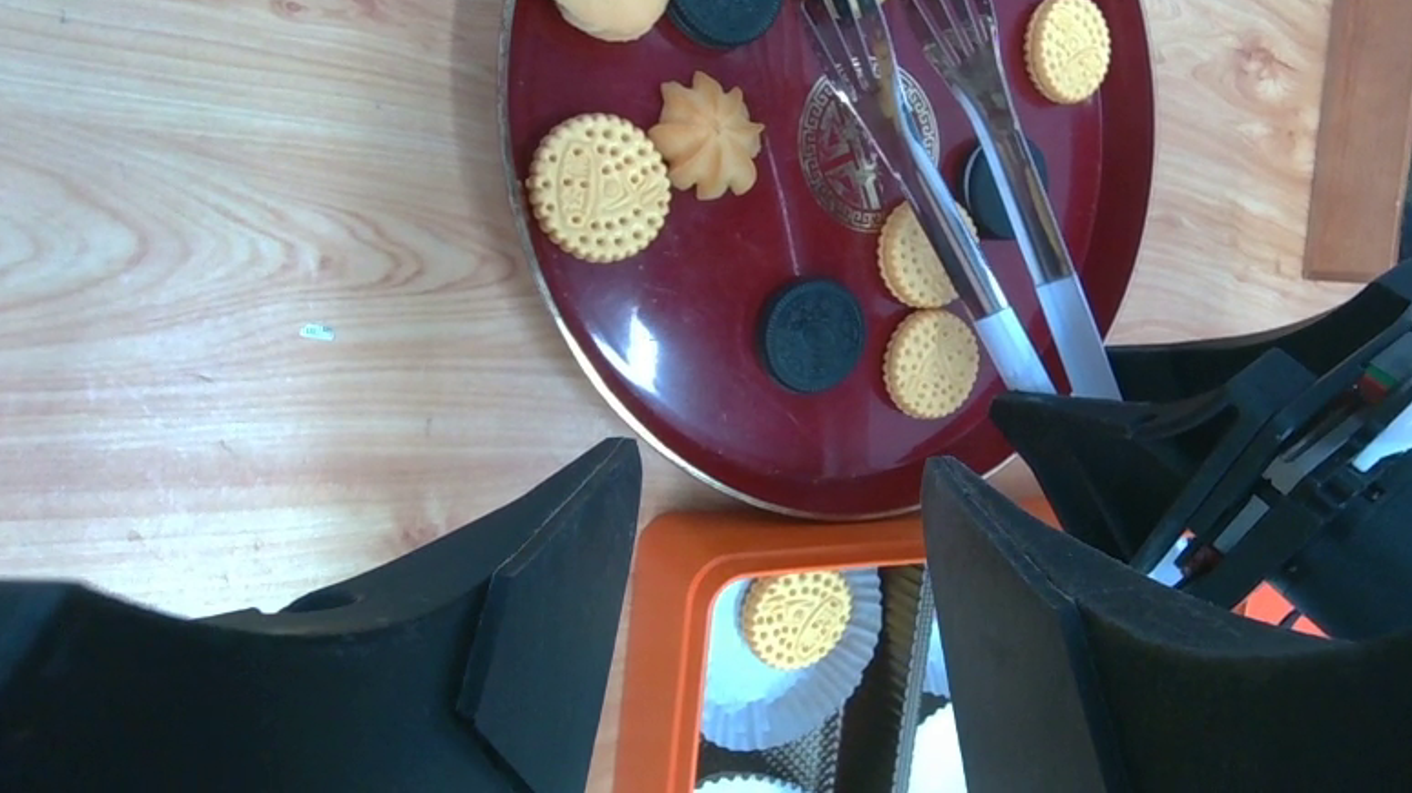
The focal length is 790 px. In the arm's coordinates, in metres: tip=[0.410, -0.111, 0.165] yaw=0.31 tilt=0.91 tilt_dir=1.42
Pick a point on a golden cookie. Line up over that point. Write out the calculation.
Golden cookie: at (597, 183)
Where the gripper would land: (591, 387)
Offset right in the image ≈ 0.005 m
Offset up in the image ≈ 0.068 m
Image right, in the arm's axes = (cos(yaw), sin(yaw)) = (cos(0.31), sin(0.31)) = (0.952, 0.305)
Image up, in the arm's axes = (-sin(yaw), cos(yaw)) = (-0.305, 0.952)
Move = offset right × image right + offset up × image up = 0.005 × (0.952, 0.305) + 0.068 × (-0.305, 0.952) = (-0.016, 0.066) m
New position = tip + move = (0.410, -0.111) + (-0.016, 0.066) = (0.394, -0.045) m
Distance to move = √((-0.016)² + 0.066²) = 0.068 m
Already lined up (within 0.02 m)? 0.068 ≥ 0.02, so no
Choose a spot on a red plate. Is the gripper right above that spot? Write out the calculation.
Red plate: at (816, 456)
Where the gripper would land: (591, 387)
Offset right in the image ≈ 0.102 m
Offset up in the image ≈ -0.036 m
Image right, in the arm's axes = (cos(yaw), sin(yaw)) = (cos(0.31), sin(0.31)) = (0.952, 0.305)
Image up, in the arm's axes = (-sin(yaw), cos(yaw)) = (-0.305, 0.952)
Move = offset right × image right + offset up × image up = 0.102 × (0.952, 0.305) + (-0.036) × (-0.305, 0.952) = (0.108, -0.003) m
New position = tip + move = (0.410, -0.111) + (0.108, -0.003) = (0.518, -0.114) m
Distance to move = √(0.108² + (-0.003)²) = 0.108 m
Lined up (within 0.02 m)? 0.108 ≥ 0.02, so no
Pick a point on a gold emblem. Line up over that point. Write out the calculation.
Gold emblem: at (854, 190)
Where the gripper would land: (591, 387)
Offset right in the image ≈ 0.115 m
Offset up in the image ≈ 0.074 m
Image right, in the arm's axes = (cos(yaw), sin(yaw)) = (cos(0.31), sin(0.31)) = (0.952, 0.305)
Image up, in the arm's axes = (-sin(yaw), cos(yaw)) = (-0.305, 0.952)
Move = offset right × image right + offset up × image up = 0.115 × (0.952, 0.305) + 0.074 × (-0.305, 0.952) = (0.087, 0.106) m
New position = tip + move = (0.410, -0.111) + (0.087, 0.106) = (0.497, -0.005) m
Distance to move = √(0.087² + 0.106²) = 0.137 m
Already lined up (within 0.02 m)? 0.137 ≥ 0.02, so no
